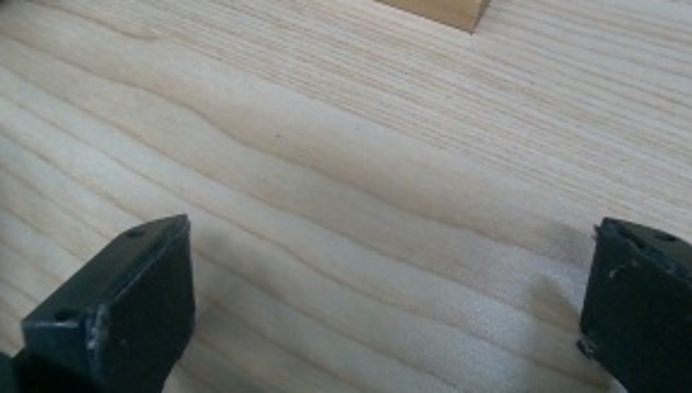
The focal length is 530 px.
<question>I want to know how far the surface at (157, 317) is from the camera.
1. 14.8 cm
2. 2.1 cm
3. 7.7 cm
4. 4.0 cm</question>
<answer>3.</answer>
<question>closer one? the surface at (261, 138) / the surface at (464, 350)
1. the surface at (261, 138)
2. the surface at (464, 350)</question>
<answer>2.</answer>
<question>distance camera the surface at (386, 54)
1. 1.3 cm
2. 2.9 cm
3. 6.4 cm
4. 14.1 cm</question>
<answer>4.</answer>
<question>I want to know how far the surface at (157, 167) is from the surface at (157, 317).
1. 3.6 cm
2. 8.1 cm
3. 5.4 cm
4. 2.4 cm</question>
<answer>3.</answer>
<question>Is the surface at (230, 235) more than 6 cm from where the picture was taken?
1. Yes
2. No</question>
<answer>1.</answer>
